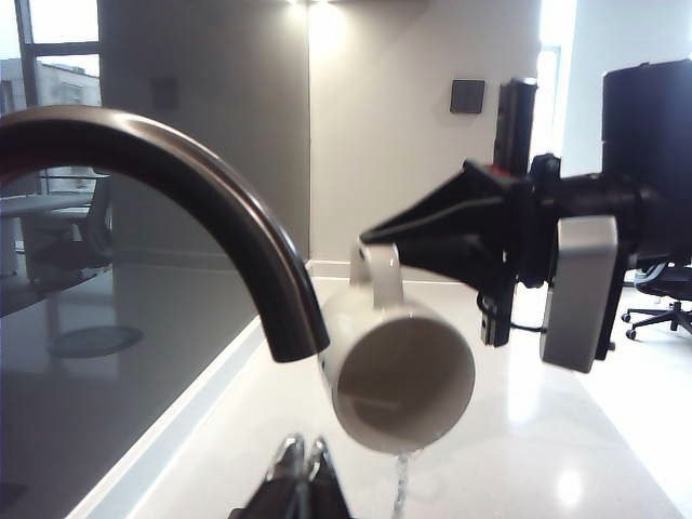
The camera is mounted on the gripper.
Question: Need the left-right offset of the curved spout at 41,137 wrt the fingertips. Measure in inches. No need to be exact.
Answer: Left 4 inches

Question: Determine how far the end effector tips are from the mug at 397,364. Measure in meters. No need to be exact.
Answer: 0.23 meters

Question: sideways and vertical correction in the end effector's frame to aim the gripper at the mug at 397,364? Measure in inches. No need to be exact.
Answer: Right 1 inch, down 5 inches

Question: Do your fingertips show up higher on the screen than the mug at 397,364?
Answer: No

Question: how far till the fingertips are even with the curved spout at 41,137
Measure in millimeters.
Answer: 104 millimeters

